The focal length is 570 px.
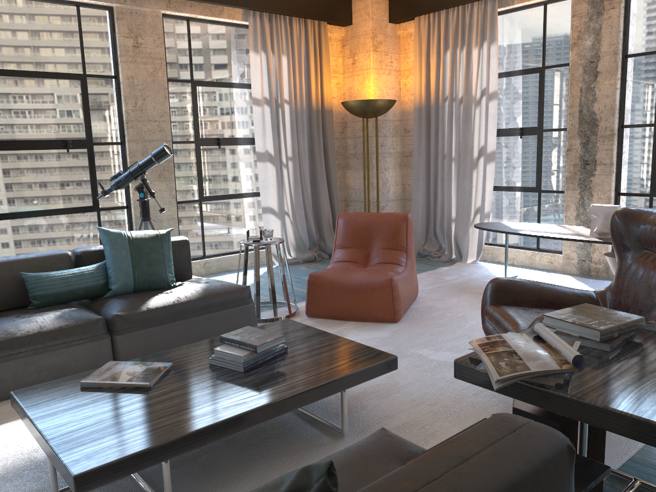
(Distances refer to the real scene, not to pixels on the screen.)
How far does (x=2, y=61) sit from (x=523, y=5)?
4933 millimetres

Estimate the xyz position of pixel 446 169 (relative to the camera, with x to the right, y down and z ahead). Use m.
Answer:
(1.34, -0.87, 6.43)

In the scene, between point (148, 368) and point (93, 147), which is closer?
point (148, 368)

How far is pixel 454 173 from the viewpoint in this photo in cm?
640

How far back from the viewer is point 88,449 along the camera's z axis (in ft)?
6.42

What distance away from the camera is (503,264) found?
20.6 feet

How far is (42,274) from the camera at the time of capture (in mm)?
3616

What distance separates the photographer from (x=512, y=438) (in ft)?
3.98

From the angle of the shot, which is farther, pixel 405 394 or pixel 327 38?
pixel 327 38

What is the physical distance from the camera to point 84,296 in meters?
3.75

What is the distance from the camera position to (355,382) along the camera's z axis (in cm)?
257

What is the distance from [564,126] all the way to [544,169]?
1.54ft

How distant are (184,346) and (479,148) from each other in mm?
4322

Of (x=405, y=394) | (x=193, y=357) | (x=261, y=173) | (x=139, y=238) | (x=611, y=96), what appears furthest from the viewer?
(x=261, y=173)

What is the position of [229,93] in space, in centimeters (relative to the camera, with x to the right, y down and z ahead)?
(-109, -168, 625)

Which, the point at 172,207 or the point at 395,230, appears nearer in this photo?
the point at 395,230

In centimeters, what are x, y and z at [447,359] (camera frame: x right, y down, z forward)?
(74, 70, 351)

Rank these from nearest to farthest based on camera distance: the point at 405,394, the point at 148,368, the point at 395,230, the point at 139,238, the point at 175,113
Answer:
the point at 148,368 → the point at 405,394 → the point at 139,238 → the point at 395,230 → the point at 175,113

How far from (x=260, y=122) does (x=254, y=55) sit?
0.72 meters

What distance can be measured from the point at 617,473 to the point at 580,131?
4.04 meters

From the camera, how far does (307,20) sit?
6577mm

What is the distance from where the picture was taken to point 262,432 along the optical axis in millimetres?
2657

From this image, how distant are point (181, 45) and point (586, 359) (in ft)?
17.0
